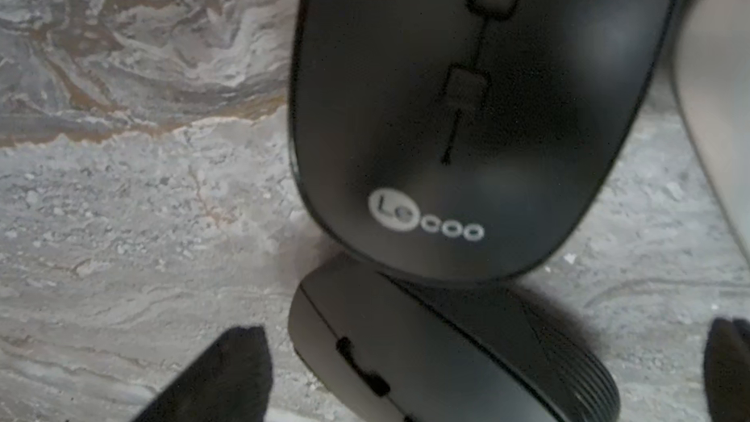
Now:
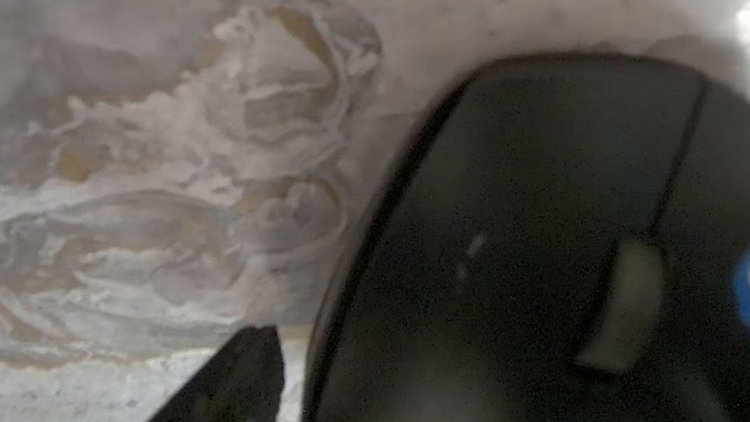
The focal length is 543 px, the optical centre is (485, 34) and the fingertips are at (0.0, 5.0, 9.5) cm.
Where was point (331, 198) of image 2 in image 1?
out of view
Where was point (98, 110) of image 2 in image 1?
out of view
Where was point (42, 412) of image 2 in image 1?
[96, 191]
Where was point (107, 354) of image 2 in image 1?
[142, 124]
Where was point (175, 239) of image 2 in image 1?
out of view
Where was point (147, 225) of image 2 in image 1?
out of view
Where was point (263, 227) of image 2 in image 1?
out of view
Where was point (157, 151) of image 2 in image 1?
out of view
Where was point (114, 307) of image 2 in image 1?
[144, 70]
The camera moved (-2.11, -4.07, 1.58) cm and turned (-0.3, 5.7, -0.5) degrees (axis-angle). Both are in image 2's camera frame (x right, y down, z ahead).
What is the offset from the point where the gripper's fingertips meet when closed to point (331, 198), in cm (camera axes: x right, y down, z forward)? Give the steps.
Match in image 1: out of view, so can't triangulate
Depth by eye ≈ 8.3 cm
Right of the camera = (x - centre x) × depth / focal length = (331 - 485) × 8.3 / 543 = -2.4 cm
Down from the camera = (y - centre y) × depth / focal length = (198 - 34) × 8.3 / 543 = 2.5 cm
Offset = (right, down, depth) - fingertips = (-2.4, 2.5, 8.3) - (0.0, 5.0, 9.5) = (-2.4, -2.5, -1.2) cm
Would closing now pinch that exact spot? no
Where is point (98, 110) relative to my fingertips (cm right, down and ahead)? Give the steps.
Match in image 1: out of view, so can't triangulate
Depth by eye ≈ 7.5 cm
Right of the camera = (x - centre x) × depth / focal length = (98 - 485) × 7.5 / 543 = -5.3 cm
Down from the camera = (y - centre y) × depth / focal length = (110 - 34) × 7.5 / 543 = 1.0 cm
Offset = (right, down, depth) - fingertips = (-5.3, 1.0, 7.5) - (0.0, 5.0, 9.5) = (-5.3, -4.0, -2.0) cm
Would closing now pinch that exact spot? no
